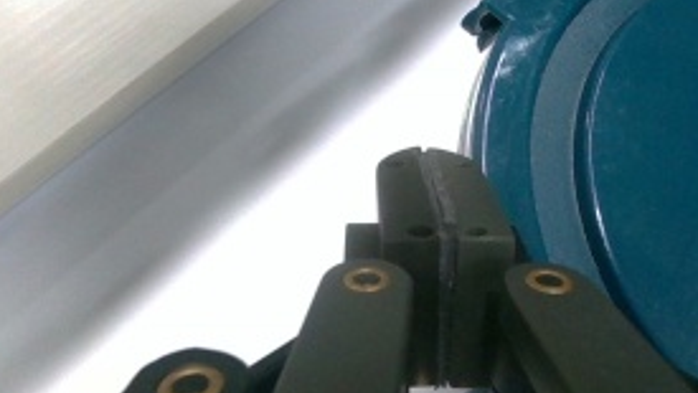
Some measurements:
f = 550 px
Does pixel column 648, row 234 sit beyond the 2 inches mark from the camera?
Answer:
yes
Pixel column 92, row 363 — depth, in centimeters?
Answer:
roughly 14.9 centimeters
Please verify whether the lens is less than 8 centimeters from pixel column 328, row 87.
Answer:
no
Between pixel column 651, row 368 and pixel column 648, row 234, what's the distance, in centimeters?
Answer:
roughly 3.8 centimeters
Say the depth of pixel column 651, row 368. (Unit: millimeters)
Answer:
roughly 58 millimeters
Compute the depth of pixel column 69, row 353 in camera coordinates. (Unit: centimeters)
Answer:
roughly 14.9 centimeters
